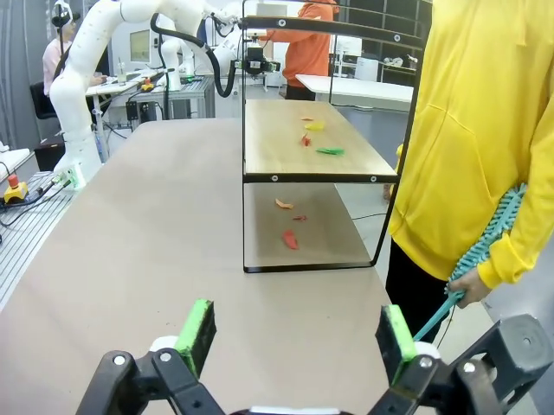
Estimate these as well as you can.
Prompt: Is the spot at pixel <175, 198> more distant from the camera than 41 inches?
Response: no

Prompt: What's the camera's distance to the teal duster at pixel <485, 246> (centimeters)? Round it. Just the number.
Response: 45

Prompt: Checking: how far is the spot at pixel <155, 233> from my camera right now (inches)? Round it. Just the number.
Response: 22

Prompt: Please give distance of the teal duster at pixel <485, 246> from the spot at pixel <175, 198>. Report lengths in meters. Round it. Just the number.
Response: 0.62

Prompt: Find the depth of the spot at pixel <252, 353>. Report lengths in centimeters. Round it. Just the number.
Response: 34

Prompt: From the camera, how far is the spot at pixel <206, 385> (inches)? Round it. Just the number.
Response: 12

